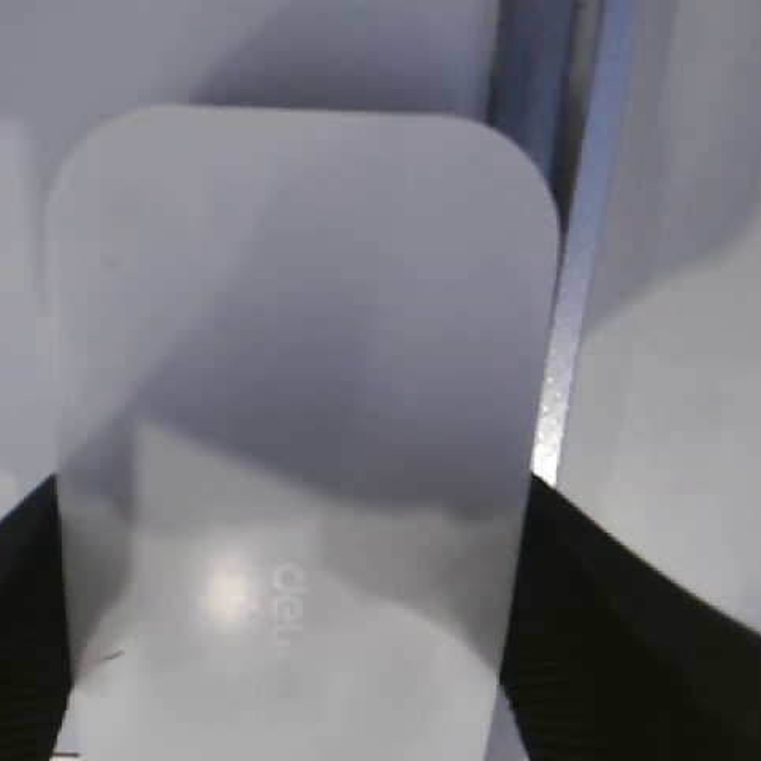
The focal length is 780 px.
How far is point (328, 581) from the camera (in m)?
0.103
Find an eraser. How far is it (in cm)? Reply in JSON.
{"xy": [300, 398], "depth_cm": 9.5}
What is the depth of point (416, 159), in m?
0.088
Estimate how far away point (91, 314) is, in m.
0.092
